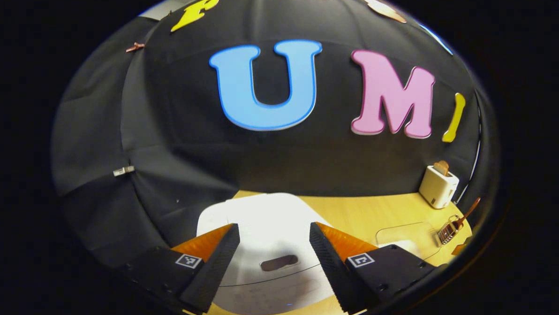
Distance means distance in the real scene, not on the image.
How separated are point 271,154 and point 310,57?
1.220 feet

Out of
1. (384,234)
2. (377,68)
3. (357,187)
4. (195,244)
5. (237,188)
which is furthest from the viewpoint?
(237,188)

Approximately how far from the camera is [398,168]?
463mm

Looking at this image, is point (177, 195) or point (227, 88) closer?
point (227, 88)

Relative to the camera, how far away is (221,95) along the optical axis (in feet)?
1.328

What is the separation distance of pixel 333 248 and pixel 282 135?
405 millimetres

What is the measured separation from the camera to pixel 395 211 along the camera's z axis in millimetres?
453

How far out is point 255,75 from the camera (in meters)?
0.369

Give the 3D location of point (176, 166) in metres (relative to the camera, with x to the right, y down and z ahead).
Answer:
(-0.452, 0.044, 0.546)

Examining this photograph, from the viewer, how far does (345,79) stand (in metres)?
0.340

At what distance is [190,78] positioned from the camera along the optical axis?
38.1 cm

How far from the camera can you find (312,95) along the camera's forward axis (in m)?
0.381

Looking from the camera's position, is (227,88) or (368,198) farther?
(368,198)

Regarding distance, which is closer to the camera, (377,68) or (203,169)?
(377,68)

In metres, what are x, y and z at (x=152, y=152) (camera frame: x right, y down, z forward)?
(-0.543, -0.027, 0.477)

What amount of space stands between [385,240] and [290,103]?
57.8cm

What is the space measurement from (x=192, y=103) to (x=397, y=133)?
0.708m

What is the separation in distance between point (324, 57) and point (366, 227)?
62.6 cm

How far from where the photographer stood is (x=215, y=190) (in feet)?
2.111

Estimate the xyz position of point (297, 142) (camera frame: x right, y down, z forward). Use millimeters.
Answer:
(56, -55, 468)

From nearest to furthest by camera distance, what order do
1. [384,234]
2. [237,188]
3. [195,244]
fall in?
[195,244]
[384,234]
[237,188]

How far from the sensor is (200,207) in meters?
0.636

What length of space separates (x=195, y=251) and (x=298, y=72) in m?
0.454
